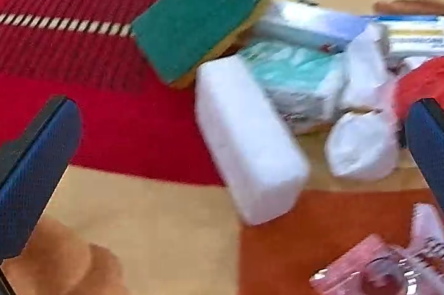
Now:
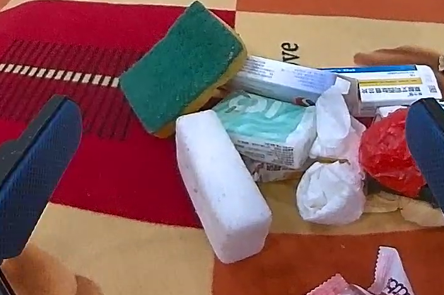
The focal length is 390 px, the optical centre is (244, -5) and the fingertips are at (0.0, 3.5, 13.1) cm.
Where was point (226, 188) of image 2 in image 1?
[260, 142]
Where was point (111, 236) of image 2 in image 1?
[128, 199]
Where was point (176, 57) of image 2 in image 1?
[194, 2]
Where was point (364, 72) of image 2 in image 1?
[388, 20]
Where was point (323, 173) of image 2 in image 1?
[356, 125]
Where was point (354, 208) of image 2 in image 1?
[389, 162]
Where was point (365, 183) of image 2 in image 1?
[401, 135]
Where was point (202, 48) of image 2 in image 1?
out of view
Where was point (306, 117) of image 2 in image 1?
[335, 65]
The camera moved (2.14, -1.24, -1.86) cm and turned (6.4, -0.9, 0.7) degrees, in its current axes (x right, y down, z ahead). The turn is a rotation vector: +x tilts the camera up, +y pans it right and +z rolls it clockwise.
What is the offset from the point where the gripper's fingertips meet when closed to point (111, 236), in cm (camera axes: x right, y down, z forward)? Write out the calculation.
Match in image 1: (128, 199)
Lens distortion: too large to triangulate
Estimated depth ≈ 20.6 cm
Right of the camera ≈ -8.6 cm
Down from the camera ≈ 15.6 cm
From the fingertips = (right, down, depth) − fingertips = (-8.6, 15.6, 20.6) − (0.0, 3.5, 13.1) = (-8.6, 12.1, 7.5) cm
Would closing now pinch that exact spot? no
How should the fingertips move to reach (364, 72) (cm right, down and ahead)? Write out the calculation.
Match in image 1: (388, 20)
Lens distortion: small
Corrected for the turn = (388, 20) rotated by (-6.4, 0.9, -0.7) degrees = (398, 63)
Shift in x = 398 − 364 = 34 px
Pixels from centre = 398 − 244 = 154 px
Depth = (focal length × move right − pixels from centre × move ahead) ÷ shift = (390 × 2.14 − 154 × (-1.86)) ÷ 34 = (834.6 − (-286.44)) ÷ 34 = 1121.04 ÷ 34 = 33.0 cm
Right of the camera ≈ 10.7 cm
Down from the camera ≈ 6.8 cm
From the fingertips = (right, down, depth) − fingertips = (10.7, 6.8, 33.0) − (0.0, 3.5, 13.1) = (10.7, 3.3, 19.9) cm
Would closing now pinch that exact spot? no
